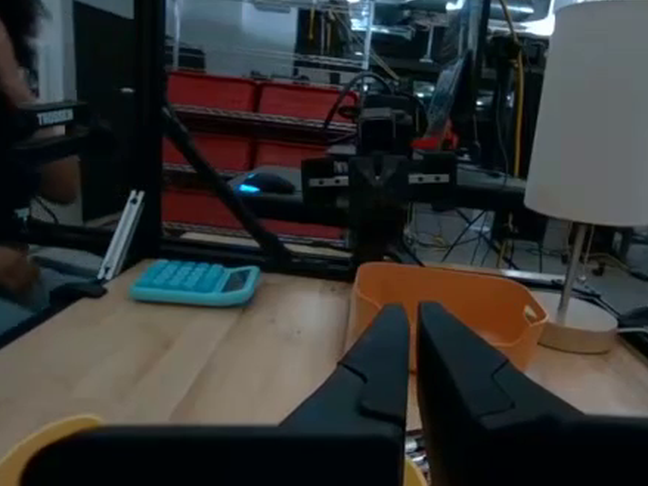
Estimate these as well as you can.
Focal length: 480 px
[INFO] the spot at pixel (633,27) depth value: 48.6cm.
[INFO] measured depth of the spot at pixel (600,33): 50.4cm.
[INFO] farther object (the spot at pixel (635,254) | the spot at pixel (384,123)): The spot at pixel (635,254).
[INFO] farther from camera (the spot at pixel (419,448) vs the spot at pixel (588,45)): The spot at pixel (588,45).
